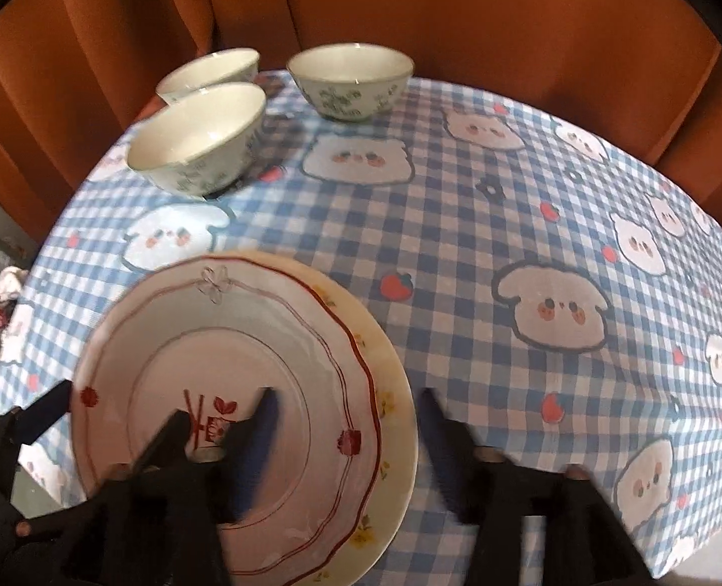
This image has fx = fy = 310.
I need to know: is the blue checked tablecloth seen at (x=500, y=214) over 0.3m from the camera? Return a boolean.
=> False
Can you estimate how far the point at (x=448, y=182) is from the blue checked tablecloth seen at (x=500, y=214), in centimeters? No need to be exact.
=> 5cm.
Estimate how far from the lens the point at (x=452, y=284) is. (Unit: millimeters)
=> 213mm.
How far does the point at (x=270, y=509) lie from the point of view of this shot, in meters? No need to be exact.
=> 0.12m.
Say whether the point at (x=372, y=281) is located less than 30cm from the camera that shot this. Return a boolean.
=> True
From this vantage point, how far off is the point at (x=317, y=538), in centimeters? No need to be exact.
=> 10cm.
